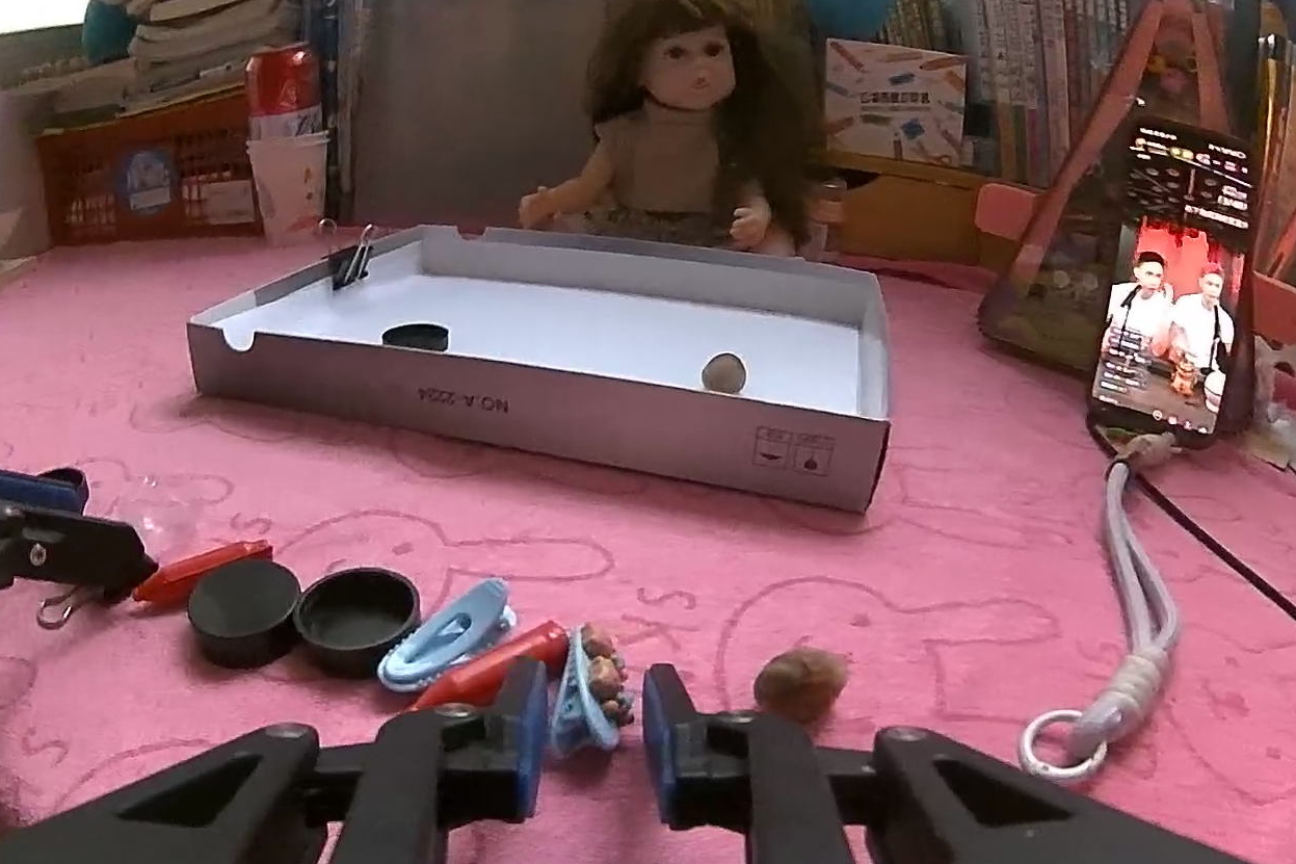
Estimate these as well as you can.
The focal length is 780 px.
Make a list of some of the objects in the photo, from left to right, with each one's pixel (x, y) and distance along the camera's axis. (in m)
1. red plastic clip: [174, 583]; 0.203 m
2. red plastic basket: [180, 171]; 0.683 m
3. black round cap: [240, 613]; 0.191 m
4. red soda can: [283, 86]; 0.561 m
5. white paper cup: [289, 173]; 0.605 m
6. black binder clip: [346, 266]; 0.428 m
7. black round cap: [348, 620]; 0.200 m
8. black round cap: [419, 336]; 0.389 m
9. brown nut: [802, 685]; 0.172 m
10. smartphone: [1169, 331]; 0.311 m

